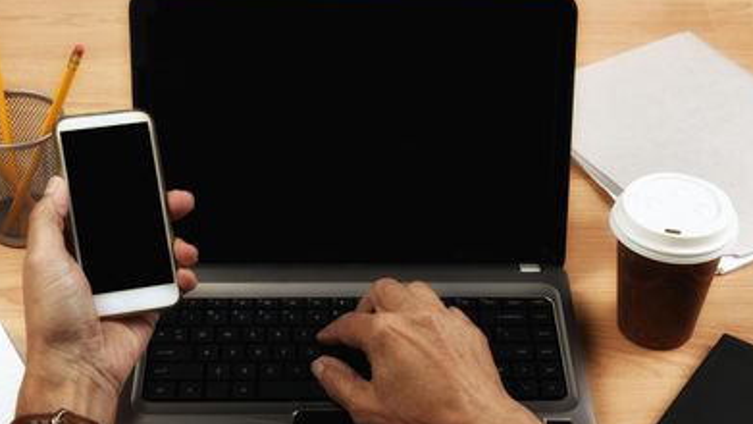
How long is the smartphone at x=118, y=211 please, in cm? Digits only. 13.8
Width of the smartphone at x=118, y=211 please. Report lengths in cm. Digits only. 6.6
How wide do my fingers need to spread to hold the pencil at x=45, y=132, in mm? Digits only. 6
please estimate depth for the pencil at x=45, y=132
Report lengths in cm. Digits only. 128.9
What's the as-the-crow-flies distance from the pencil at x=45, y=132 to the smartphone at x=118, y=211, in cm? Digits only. 15.3
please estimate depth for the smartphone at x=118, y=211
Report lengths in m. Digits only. 1.172
